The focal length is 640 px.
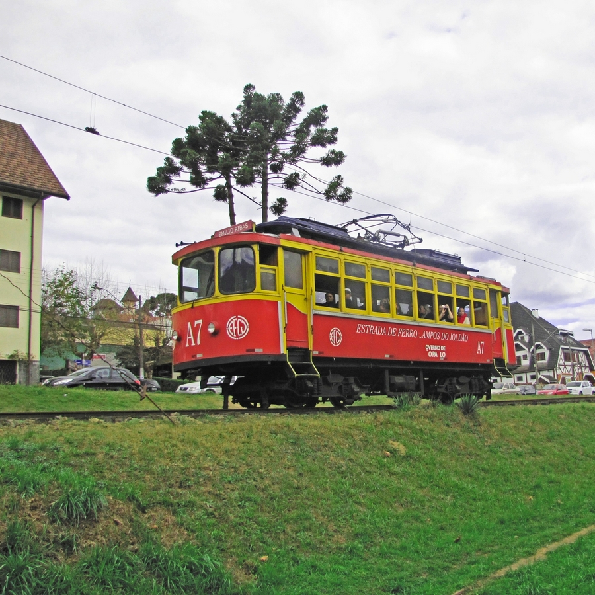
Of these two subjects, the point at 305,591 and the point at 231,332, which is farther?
the point at 231,332

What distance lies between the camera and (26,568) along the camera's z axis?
4477 mm

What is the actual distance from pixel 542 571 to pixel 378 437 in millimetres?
3662

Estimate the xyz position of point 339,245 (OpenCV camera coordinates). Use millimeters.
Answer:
(862, -1065, 13086)

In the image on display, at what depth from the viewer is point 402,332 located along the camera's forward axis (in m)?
13.6

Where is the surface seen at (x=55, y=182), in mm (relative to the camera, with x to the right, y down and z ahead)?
(-11811, -5623, 31078)

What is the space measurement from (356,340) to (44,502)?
26.4 feet

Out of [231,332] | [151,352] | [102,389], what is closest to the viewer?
[231,332]

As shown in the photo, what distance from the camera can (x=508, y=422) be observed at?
12758 mm

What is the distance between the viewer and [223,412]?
1061 cm

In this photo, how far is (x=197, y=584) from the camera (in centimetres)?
506

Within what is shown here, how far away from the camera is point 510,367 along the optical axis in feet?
58.1

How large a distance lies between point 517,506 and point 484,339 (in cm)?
831

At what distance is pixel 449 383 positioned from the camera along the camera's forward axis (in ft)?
51.9

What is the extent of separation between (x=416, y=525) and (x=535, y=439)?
19.3 ft

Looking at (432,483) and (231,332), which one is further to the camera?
(231,332)

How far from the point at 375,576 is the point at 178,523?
188cm

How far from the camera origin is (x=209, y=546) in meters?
5.60

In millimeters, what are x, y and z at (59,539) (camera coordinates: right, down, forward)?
(-1835, 1866, 4910)

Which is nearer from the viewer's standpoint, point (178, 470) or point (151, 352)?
point (178, 470)

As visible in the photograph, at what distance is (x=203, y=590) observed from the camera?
5.06 m

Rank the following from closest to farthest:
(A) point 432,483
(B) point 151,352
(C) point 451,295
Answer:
(A) point 432,483, (C) point 451,295, (B) point 151,352

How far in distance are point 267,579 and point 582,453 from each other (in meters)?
8.96
